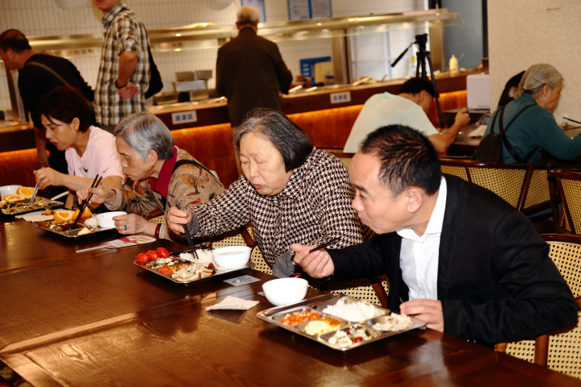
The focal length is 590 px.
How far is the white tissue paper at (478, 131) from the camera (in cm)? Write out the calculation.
Edge pixels: (469, 137), (486, 125)
Physical size ≈ 15.5 cm
Size in pixels = √((486 − 469)² + (137 − 125)²) = 21 px
Depth = focal length × physical size / size in pixels = 590 × 15.5 / 21 = 435.5 cm
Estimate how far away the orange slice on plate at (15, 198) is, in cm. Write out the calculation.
Edge pixels: (5, 200), (22, 195)
Physical size ≈ 10.4 cm
Size in pixels = √((22 − 5)² + (200 − 195)²) = 18 px
Depth = focal length × physical size / size in pixels = 590 × 10.4 / 18 = 340.9 cm
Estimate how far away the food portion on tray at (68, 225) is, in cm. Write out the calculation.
Edge pixels: (36, 222), (114, 228)
Physical size ≈ 35.5 cm
Size in pixels = √((114 − 36)² + (228 − 222)²) = 78 px
Depth = focal length × physical size / size in pixels = 590 × 35.5 / 78 = 268.5 cm
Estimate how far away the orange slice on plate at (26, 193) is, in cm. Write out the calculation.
Edge pixels: (16, 191), (33, 191)
Physical size ≈ 10.1 cm
Size in pixels = 33 − 16 = 17 px
Depth = focal length × physical size / size in pixels = 590 × 10.1 / 17 = 350.5 cm
